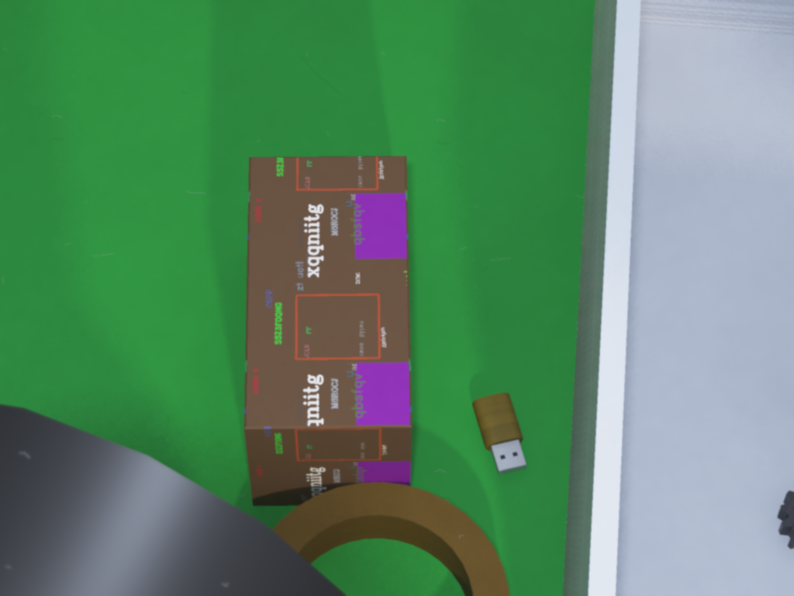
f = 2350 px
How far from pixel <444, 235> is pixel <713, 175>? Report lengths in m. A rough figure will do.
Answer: approximately 0.12 m
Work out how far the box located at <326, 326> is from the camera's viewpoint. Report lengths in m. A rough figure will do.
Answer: approximately 0.92 m
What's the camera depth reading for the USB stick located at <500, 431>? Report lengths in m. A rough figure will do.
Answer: approximately 0.97 m
